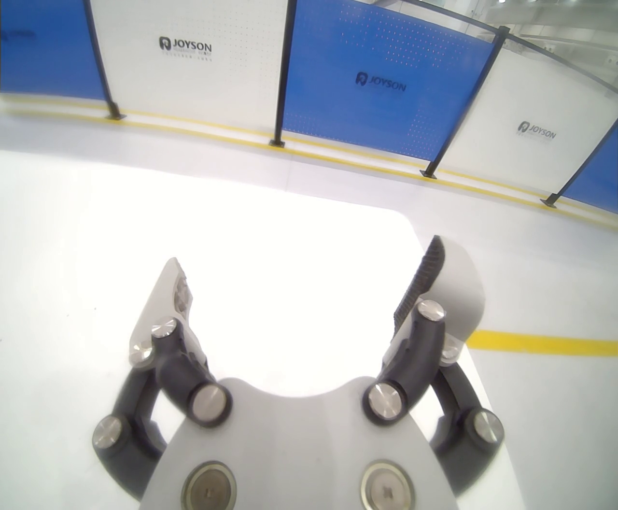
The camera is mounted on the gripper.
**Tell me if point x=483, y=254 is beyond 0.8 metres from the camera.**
Yes.

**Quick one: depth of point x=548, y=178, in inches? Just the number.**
83.5

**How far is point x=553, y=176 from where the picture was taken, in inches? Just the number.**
82.5

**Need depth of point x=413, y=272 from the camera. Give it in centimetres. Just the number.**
32.4

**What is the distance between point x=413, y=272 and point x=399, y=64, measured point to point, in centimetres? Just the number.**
195.1

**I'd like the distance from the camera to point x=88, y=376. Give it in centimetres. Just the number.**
17.5

